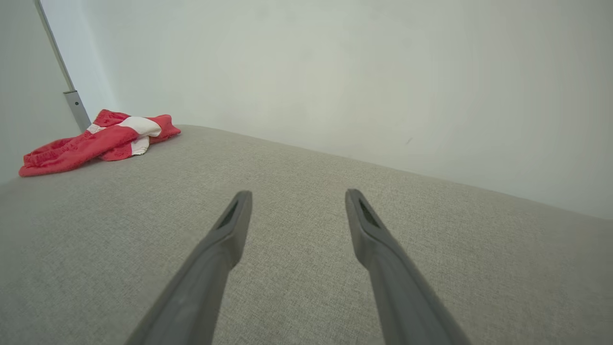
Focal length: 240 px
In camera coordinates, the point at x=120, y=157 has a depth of 36.5 cm.
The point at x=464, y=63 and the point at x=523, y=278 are 36.1 cm apart.
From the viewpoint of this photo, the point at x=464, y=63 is 38.2 cm away.
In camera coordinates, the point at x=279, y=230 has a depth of 22.1 cm.
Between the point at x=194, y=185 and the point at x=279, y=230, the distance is 14.1 cm.
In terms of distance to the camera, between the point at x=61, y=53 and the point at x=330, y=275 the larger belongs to the point at x=61, y=53.
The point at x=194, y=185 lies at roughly 29.0 cm from the camera.
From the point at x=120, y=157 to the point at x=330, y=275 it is 38.4 cm.
